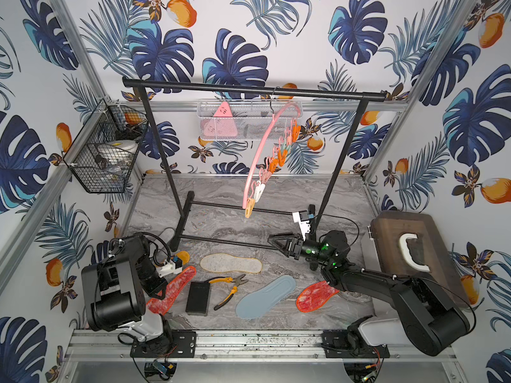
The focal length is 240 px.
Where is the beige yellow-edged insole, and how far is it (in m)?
(215, 263), 0.930 m
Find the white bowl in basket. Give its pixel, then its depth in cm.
(119, 152), 81.3 cm
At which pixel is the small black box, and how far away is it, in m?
(197, 304), 0.808 m
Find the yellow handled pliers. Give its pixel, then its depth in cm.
(239, 280), 88.4 cm
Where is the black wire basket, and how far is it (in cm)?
(100, 155), 85.5 cm
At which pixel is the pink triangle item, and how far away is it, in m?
(220, 125), 0.897 m
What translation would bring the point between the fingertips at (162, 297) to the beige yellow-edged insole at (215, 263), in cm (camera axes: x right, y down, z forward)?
17.6, -9.9, 9.0
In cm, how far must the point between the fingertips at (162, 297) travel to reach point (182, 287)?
7.5
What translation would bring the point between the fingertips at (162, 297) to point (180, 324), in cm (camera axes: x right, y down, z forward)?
7.4, 7.6, -3.8
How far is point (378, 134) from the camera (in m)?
1.076
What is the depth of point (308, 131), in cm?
107.3
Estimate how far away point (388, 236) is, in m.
0.785
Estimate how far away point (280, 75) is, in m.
0.875
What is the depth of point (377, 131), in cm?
107.0
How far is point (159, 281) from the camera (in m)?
0.776
